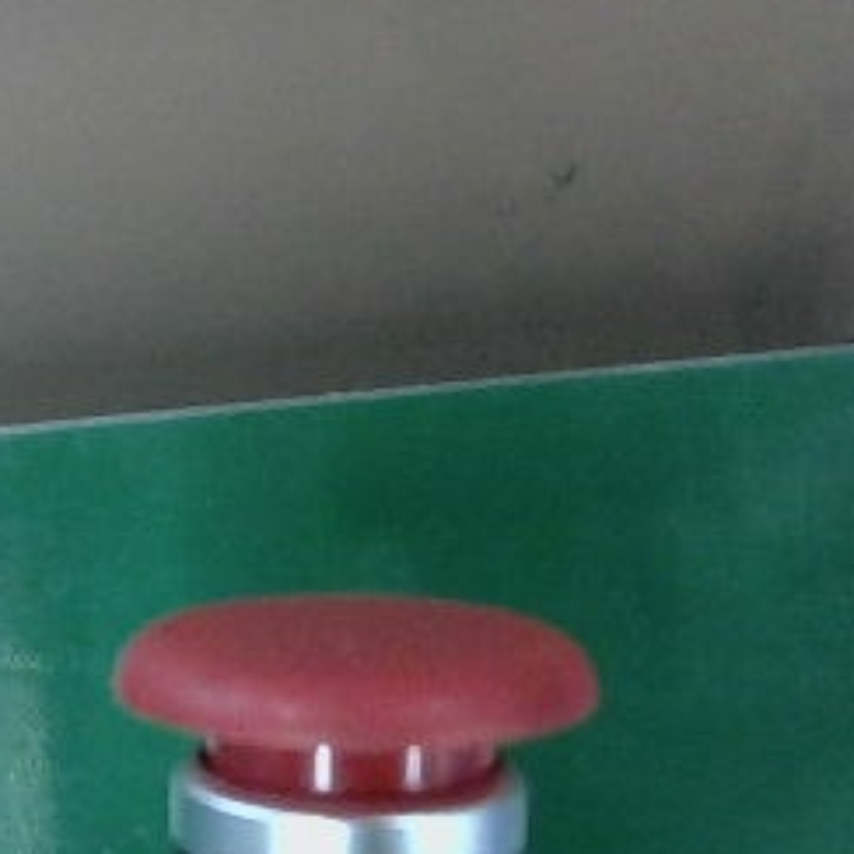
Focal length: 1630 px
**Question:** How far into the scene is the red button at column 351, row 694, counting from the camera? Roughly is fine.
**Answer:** 14 cm or so.

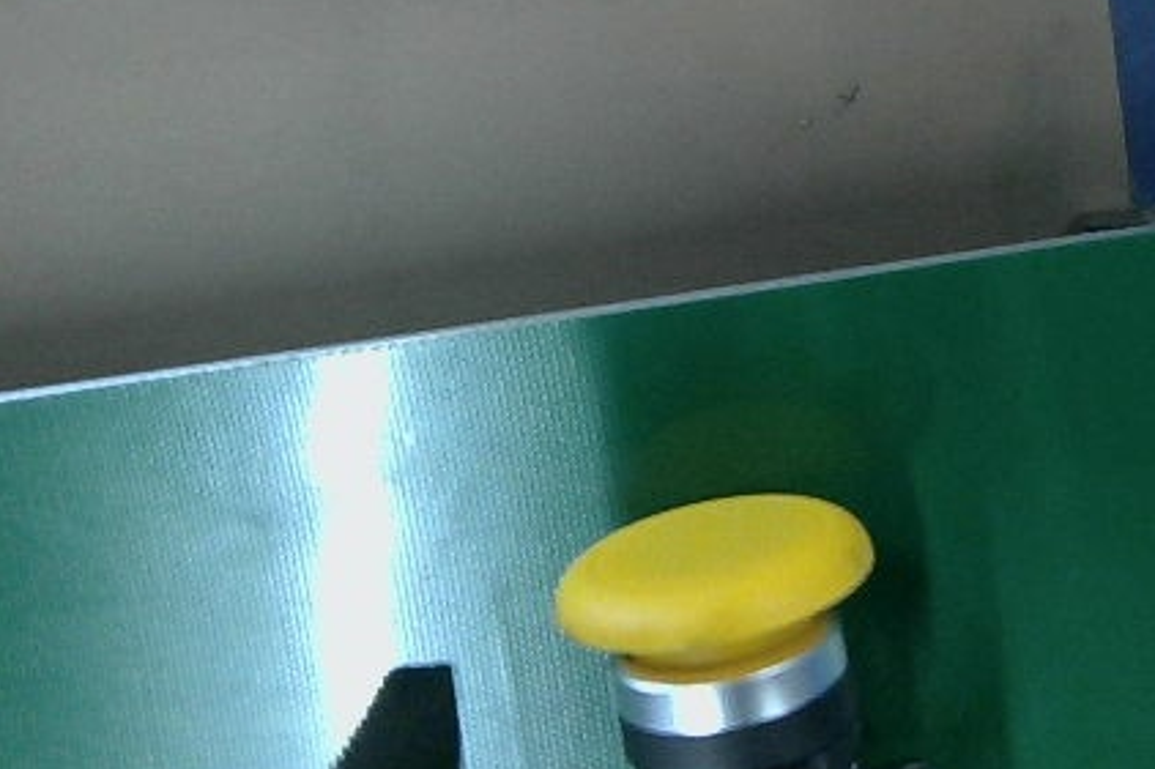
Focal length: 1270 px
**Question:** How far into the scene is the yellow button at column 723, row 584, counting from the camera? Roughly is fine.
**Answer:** 16 cm or so.

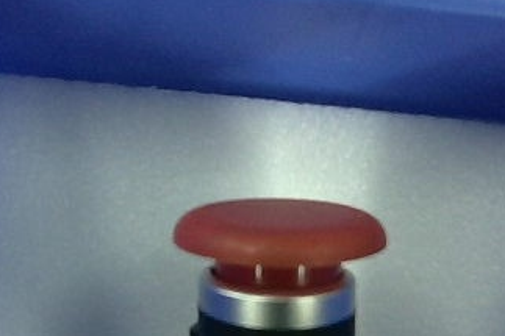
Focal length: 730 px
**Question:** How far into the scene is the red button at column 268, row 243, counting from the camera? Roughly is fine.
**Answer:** 13 cm or so.

